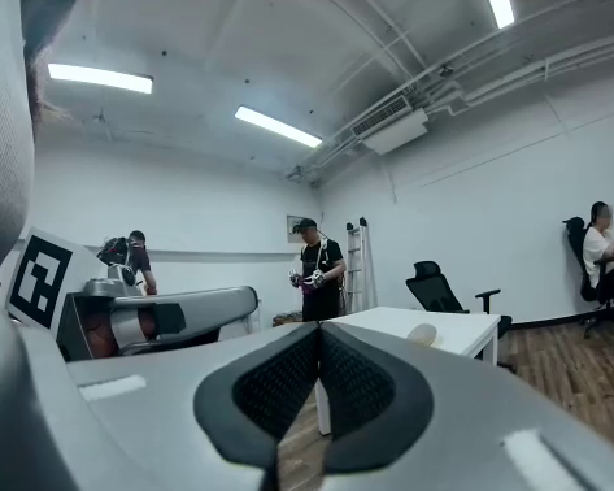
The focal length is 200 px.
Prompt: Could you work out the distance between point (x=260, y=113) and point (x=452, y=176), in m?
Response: 2.41

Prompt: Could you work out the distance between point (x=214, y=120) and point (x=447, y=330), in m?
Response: 3.19

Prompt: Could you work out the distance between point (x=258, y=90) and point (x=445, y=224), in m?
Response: 2.89

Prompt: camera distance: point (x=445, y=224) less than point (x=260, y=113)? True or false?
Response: False

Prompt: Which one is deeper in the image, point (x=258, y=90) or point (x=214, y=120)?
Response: point (x=214, y=120)

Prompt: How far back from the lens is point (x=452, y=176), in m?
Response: 2.01

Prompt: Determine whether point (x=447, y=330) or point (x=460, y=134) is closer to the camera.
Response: point (x=447, y=330)

